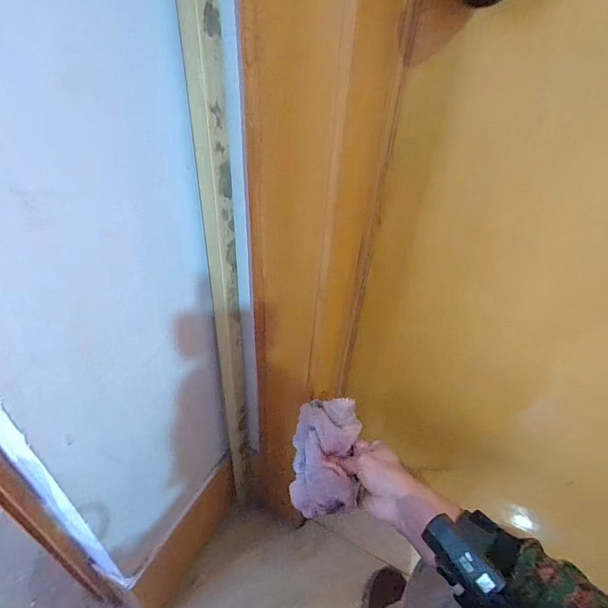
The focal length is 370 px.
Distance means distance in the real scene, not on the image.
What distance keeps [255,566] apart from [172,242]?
751mm

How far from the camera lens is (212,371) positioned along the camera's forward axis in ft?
1.85

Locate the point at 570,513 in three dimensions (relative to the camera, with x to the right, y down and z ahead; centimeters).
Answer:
(42.5, 33.5, 59.7)

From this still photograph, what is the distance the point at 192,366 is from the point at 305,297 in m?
0.20

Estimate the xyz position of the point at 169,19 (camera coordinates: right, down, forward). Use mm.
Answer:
(-111, -233, 302)

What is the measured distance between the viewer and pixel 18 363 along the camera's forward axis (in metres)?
0.29

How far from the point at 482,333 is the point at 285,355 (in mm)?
286

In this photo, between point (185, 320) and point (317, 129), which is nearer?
point (317, 129)

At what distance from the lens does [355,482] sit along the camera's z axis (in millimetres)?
457

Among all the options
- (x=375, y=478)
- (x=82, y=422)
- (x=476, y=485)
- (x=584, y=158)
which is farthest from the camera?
(x=476, y=485)

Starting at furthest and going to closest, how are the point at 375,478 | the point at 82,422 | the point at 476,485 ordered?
the point at 476,485, the point at 375,478, the point at 82,422

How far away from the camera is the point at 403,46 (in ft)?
1.19

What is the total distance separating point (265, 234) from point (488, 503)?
26.12 inches

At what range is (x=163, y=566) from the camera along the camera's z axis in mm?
730

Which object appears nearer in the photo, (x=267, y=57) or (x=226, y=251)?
(x=267, y=57)

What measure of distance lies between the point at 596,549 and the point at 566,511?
0.06 meters

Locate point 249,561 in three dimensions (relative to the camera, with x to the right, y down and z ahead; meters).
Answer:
(-0.118, 0.560, 0.795)

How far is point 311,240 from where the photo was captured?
385mm

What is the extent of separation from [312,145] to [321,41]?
0.07 meters

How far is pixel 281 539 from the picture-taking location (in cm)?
82.5

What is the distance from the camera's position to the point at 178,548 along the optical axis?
75.5 cm

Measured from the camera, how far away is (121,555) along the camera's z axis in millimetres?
519

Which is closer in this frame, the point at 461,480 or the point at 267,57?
the point at 267,57
